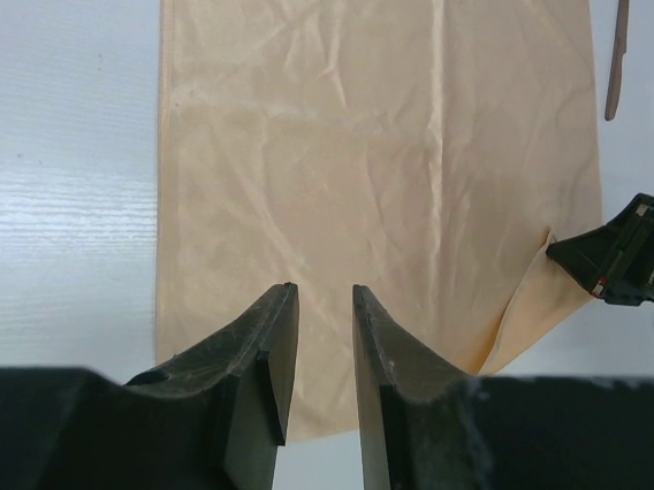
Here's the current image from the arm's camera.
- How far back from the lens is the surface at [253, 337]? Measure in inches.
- roughly 3.7 inches
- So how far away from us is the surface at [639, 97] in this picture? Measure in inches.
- roughly 22.8 inches
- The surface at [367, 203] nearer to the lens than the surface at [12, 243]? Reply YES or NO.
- NO
